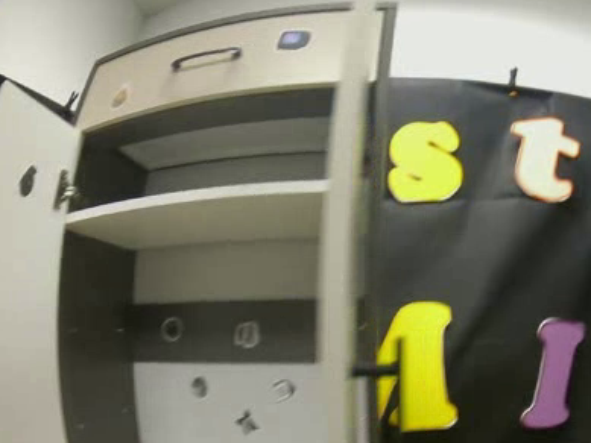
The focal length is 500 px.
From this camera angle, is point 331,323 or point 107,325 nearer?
point 331,323

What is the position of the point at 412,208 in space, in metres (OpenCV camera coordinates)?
(0.255, -0.035, 1.044)

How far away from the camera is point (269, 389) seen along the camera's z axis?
78.8cm

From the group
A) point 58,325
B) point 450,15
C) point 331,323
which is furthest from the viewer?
point 450,15

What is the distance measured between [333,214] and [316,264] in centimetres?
56.0

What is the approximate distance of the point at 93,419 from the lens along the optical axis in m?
0.72

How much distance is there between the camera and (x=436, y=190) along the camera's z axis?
105.2 centimetres

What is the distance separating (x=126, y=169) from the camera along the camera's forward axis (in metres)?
0.88

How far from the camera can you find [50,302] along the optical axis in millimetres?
673

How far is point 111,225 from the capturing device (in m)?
0.72

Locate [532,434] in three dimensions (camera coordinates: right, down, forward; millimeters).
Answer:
(528, 543, 883)

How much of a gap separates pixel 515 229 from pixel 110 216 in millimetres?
831

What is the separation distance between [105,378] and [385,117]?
670 mm

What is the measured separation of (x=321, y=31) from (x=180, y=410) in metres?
0.75

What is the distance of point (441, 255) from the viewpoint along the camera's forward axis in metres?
0.99

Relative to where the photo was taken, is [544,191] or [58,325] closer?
[58,325]

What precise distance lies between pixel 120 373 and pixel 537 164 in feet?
3.52

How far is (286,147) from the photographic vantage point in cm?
82.4

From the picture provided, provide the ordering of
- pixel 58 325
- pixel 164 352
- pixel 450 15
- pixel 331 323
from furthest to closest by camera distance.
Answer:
pixel 450 15 > pixel 164 352 > pixel 58 325 > pixel 331 323

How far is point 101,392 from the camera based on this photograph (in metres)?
0.76

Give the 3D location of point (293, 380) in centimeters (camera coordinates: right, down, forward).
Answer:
(-1.0, 30.4, 78.4)

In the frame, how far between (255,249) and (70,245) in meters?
0.33

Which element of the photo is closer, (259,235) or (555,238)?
(259,235)
